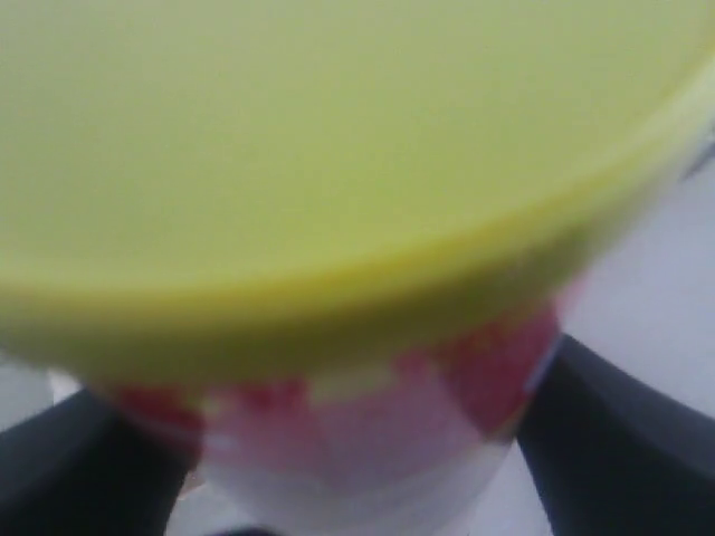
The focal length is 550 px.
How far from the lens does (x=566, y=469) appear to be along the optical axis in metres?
0.101

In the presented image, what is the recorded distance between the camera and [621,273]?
44.0 cm

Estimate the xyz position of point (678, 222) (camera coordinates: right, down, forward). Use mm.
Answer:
(258, -16, 443)

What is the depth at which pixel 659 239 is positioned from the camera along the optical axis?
0.442 meters

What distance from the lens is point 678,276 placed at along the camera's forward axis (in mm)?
428

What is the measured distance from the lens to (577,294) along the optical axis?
444 mm

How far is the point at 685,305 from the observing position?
1.374ft

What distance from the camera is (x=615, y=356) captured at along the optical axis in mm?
418

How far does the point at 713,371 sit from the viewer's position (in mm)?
397

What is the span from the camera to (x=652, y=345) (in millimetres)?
414
